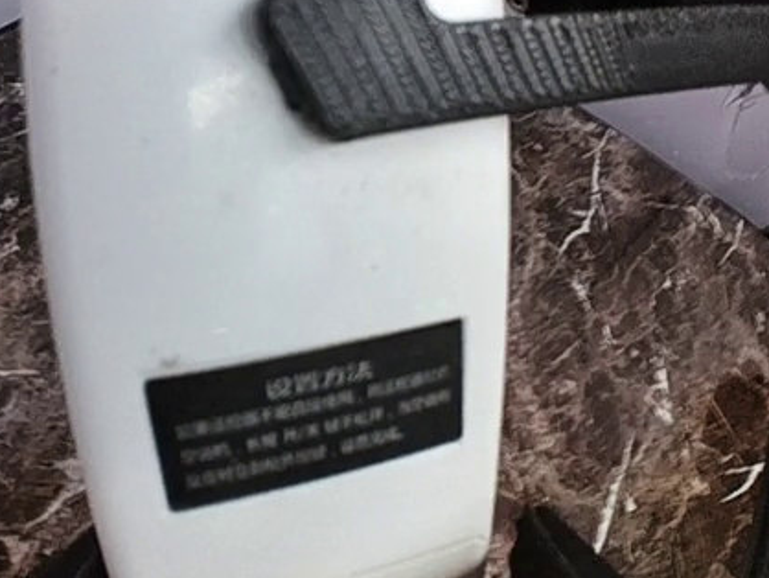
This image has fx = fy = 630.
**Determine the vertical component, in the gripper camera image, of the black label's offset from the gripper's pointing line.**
Moving 4 cm up aligns it.

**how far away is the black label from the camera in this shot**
It's 6 cm away.

